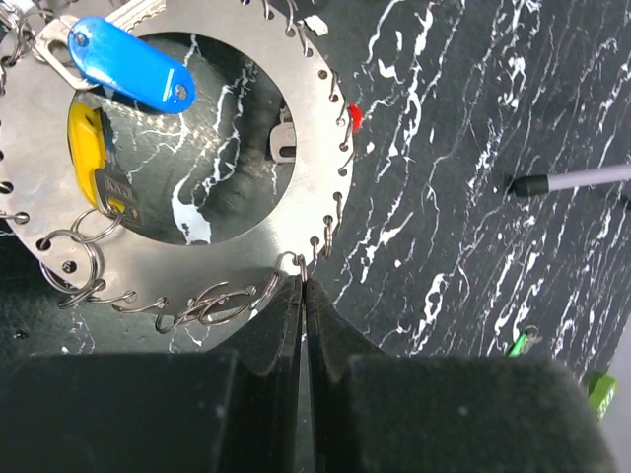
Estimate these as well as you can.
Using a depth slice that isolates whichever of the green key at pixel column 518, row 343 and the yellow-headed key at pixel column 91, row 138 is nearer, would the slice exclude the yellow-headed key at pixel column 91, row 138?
No
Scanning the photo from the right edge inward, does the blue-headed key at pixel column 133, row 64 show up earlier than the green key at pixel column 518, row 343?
No
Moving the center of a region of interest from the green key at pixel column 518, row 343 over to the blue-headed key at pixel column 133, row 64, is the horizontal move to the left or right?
Left
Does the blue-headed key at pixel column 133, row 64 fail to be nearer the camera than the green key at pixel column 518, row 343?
No
